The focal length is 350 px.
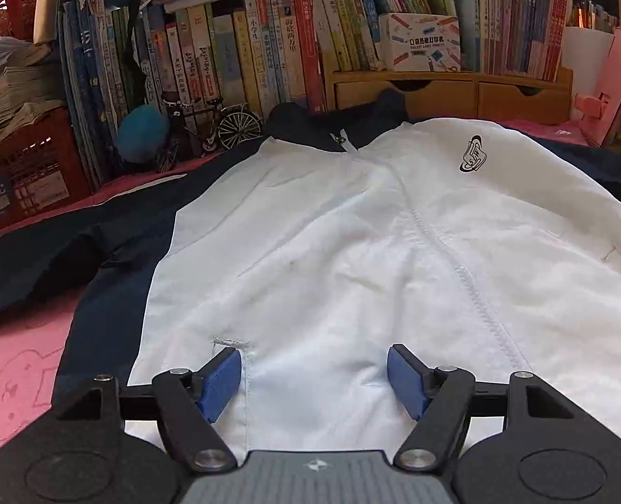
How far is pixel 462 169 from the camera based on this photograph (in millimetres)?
312

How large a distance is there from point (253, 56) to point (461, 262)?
411 mm

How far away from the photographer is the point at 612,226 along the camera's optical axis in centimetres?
19.5

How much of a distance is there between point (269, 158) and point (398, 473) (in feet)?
1.17

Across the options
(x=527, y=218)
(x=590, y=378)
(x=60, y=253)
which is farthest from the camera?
(x=527, y=218)

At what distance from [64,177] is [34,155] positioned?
61 mm

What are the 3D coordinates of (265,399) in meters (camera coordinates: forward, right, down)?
(0.135, -0.019, 0.060)

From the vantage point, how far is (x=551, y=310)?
0.16 meters

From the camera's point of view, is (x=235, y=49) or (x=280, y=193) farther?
(x=235, y=49)

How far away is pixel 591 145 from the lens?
0.42 meters

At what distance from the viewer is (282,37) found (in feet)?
1.41

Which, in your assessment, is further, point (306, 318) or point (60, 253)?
point (60, 253)

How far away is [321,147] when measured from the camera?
0.39 meters

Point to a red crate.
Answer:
(13,180)

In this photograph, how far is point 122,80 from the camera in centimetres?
37.7

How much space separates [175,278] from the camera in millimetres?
211

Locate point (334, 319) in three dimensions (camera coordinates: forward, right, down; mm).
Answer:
(167, 12, 32)

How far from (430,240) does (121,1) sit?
0.49 meters
